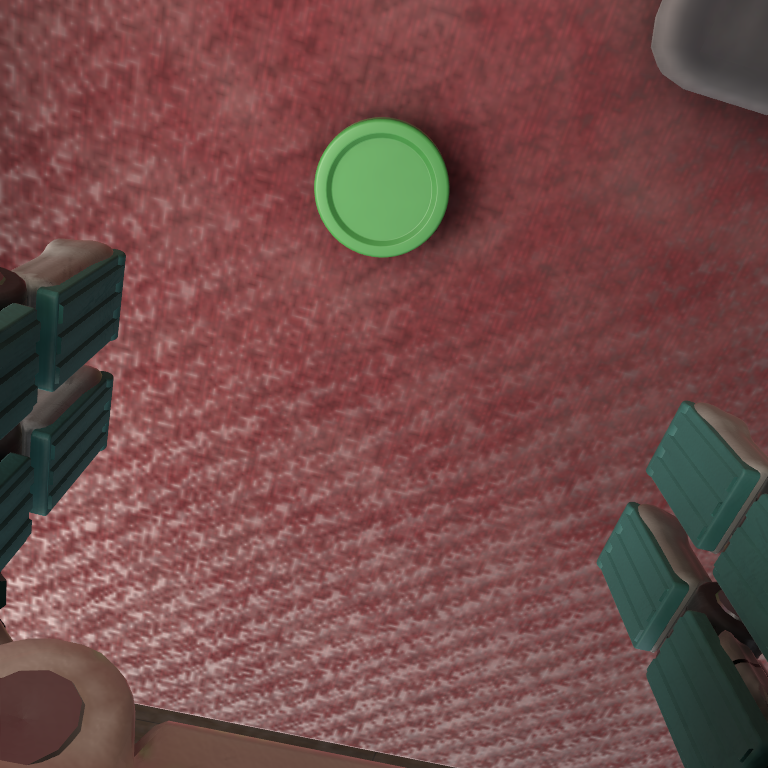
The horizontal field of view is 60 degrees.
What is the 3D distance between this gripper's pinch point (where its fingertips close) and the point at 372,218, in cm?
14.5

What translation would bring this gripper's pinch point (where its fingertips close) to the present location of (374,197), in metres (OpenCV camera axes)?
(-0.004, -0.084, 0.119)

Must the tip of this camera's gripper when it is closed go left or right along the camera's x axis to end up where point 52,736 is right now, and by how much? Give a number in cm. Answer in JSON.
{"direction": "left", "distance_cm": 2.3}

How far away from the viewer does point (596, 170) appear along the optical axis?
0.920ft

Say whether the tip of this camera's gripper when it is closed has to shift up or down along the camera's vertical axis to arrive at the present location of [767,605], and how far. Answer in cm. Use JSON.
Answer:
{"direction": "down", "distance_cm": 2.7}

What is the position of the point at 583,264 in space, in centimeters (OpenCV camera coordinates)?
(9.0, -5.4, 29.9)

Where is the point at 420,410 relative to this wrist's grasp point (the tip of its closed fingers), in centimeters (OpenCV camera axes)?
(1.8, 0.5, 18.6)

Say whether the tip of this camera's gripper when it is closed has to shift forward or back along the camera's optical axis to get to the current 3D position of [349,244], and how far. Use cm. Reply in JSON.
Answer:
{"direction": "forward", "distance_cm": 12.7}

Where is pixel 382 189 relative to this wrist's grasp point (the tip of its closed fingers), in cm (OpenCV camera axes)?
(-0.1, -8.7, 11.8)

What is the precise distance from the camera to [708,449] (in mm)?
130

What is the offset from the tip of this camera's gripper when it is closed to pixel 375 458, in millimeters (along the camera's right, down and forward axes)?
(-5, 31, 200)

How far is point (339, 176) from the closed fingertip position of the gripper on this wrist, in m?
0.15

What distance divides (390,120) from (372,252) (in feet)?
0.17

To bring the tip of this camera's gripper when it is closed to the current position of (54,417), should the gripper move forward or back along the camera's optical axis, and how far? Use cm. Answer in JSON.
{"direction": "back", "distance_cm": 2.4}

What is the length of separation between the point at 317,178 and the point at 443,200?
0.05 m

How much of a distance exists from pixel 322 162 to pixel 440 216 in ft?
0.17

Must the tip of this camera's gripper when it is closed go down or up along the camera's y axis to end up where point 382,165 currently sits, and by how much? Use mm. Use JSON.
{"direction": "up", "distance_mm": 95}

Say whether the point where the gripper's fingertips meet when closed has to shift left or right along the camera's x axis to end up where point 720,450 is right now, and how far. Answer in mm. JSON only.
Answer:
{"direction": "right", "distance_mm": 64}

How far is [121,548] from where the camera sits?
0.38 m

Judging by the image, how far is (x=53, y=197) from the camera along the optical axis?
29.2cm
